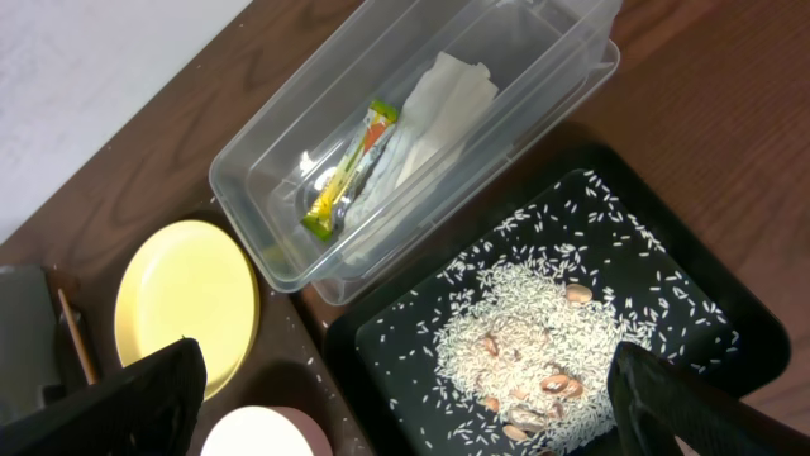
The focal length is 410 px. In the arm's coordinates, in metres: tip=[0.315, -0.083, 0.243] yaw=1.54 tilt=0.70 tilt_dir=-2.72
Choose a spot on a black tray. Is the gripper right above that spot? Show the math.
Black tray: at (709, 272)
Where the gripper would land: (512, 327)
Error right in the picture ≈ 0.135 m
Error up in the picture ≈ 0.039 m
Picture right, in the arm's axes = (cos(yaw), sin(yaw)) = (cos(1.54), sin(1.54)) = (0.031, 1.000)
Picture up, in the arm's axes = (-sin(yaw), cos(yaw)) = (-1.000, 0.031)
Move = error right · picture right + error up · picture up = 0.135 · (0.031, 1.000) + 0.039 · (-1.000, 0.031) = (-0.035, 0.136) m
New position = tip + move = (0.315, -0.083) + (-0.035, 0.136) = (0.280, 0.053) m
Length of the move = √((-0.035)² + 0.136²) = 0.140 m
Lined up (within 0.02 m)? 0.140 ≥ 0.02, so no
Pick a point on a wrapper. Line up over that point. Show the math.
Wrapper: at (344, 179)
Where the gripper would land: (512, 327)
Error right in the picture ≈ -0.136 m
Error up in the picture ≈ 0.126 m
Picture right, in the arm's axes = (cos(yaw), sin(yaw)) = (cos(1.54), sin(1.54)) = (0.031, 1.000)
Picture up, in the arm's axes = (-sin(yaw), cos(yaw)) = (-1.000, 0.031)
Move = error right · picture right + error up · picture up = -0.136 · (0.031, 1.000) + 0.126 · (-1.000, 0.031) = (-0.130, -0.132) m
New position = tip + move = (0.315, -0.083) + (-0.130, -0.132) = (0.185, -0.215) m
Length of the move = √((-0.130)² + (-0.132)²) = 0.185 m
Lined up before the move (within 0.02 m)? 0.185 ≥ 0.02, so no
